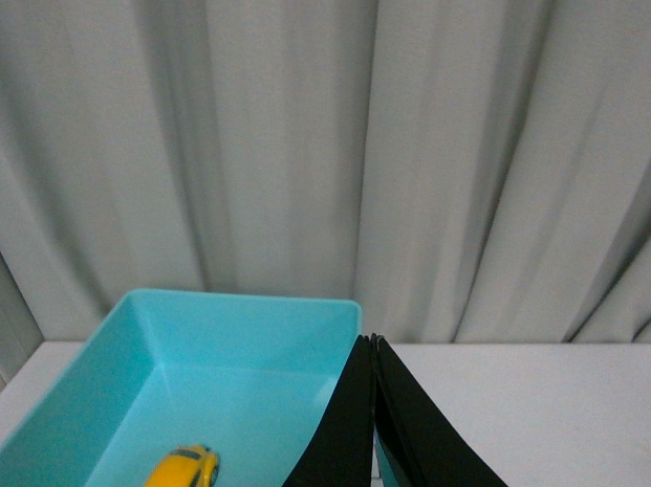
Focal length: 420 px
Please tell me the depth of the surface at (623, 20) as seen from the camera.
30.2cm
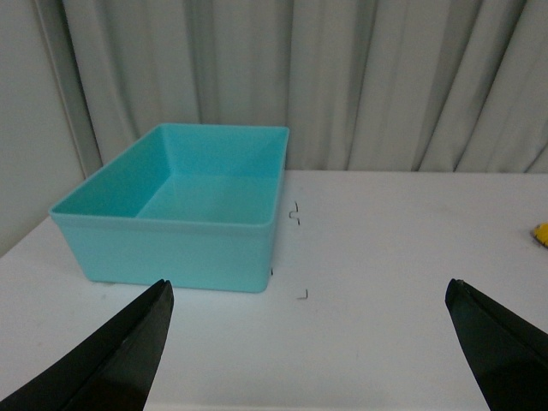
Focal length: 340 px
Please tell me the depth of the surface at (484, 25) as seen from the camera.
51.0cm
